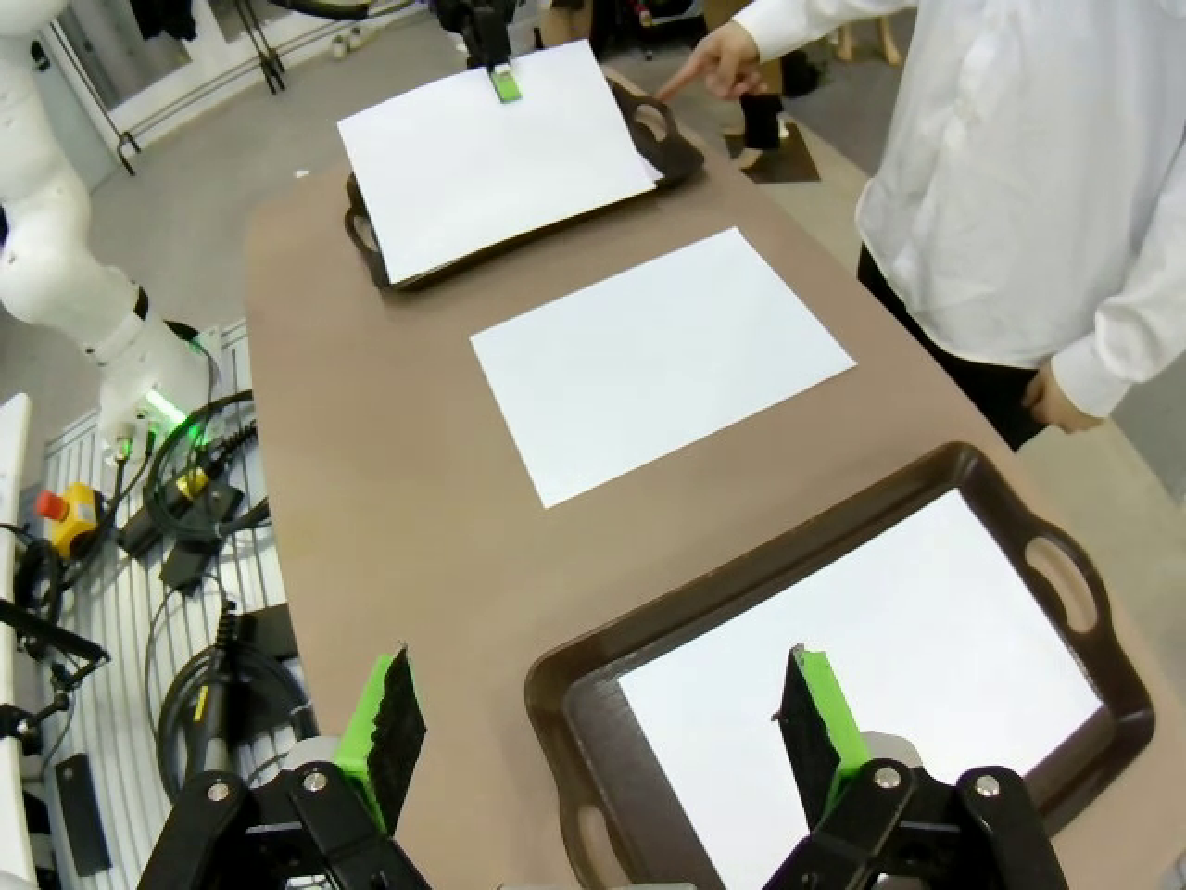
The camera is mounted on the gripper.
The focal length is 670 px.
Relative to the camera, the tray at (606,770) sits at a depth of four hundred twelve millimetres.
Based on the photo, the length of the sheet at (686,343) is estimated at two hundred ninety-five millimetres.
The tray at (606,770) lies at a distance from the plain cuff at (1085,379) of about five hundred forty millimetres.
